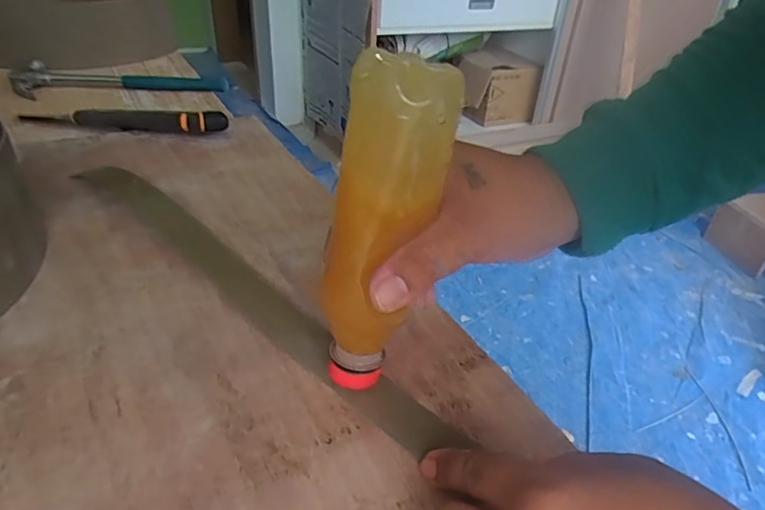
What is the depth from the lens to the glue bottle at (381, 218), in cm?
25.4
